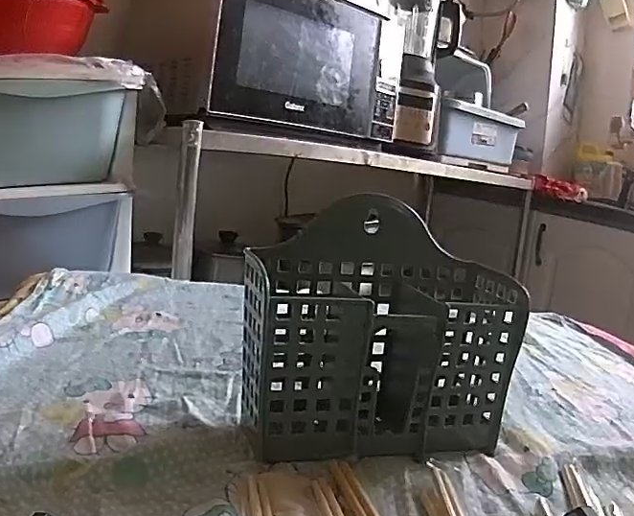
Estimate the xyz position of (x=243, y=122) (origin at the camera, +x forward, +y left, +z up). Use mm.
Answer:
(951, 118, 225)

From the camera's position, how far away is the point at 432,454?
14.52 inches

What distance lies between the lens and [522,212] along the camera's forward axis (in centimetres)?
168.6

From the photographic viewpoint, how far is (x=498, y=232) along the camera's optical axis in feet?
5.790

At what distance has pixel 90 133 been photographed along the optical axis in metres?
0.795

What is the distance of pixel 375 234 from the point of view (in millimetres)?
407

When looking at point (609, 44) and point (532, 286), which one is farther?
point (609, 44)

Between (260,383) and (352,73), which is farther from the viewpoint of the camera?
(352,73)

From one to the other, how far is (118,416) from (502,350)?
26.0cm

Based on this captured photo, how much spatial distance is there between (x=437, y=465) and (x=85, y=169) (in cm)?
67.0

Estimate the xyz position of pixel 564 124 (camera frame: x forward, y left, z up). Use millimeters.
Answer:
(2014, -901, 519)

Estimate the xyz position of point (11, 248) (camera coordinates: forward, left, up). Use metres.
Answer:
(0.728, 0.412, 0.026)

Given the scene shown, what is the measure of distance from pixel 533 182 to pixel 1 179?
1.408m

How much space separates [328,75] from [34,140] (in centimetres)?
54.8

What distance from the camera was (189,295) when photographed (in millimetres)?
713

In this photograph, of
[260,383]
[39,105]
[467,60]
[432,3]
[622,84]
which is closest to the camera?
[260,383]

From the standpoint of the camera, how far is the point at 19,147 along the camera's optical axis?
0.721 m

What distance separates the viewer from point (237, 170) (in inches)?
54.87

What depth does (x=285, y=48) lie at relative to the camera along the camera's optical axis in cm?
98.4

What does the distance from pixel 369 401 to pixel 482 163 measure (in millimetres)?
1355

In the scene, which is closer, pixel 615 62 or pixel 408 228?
pixel 408 228

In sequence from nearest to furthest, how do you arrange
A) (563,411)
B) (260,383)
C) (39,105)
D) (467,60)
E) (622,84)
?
1. (260,383)
2. (563,411)
3. (39,105)
4. (467,60)
5. (622,84)

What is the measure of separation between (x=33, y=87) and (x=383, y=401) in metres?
0.614
